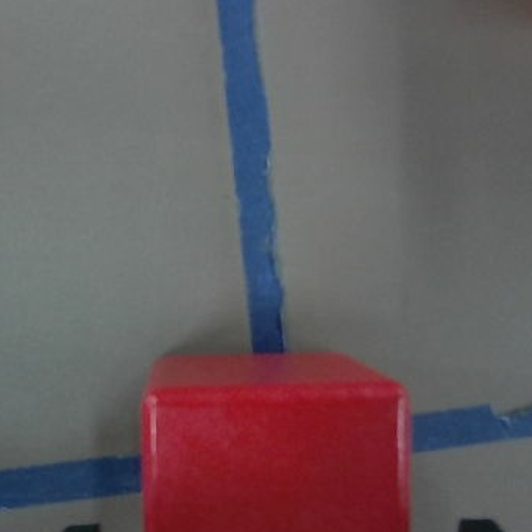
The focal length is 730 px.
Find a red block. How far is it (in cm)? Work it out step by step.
Pixel: (275, 453)
Edges: (146, 504), (409, 496)
Size in pixels = sqrt((409 - 146)**2 + (504 - 496)**2) = 263 px
Real size ~ 4.9 cm
Distance = focal length * real size / size in pixels = 730 * 4.9 / 263 = 13.6 cm
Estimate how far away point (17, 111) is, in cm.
17.5
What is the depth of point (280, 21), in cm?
17.6
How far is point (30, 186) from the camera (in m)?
0.177
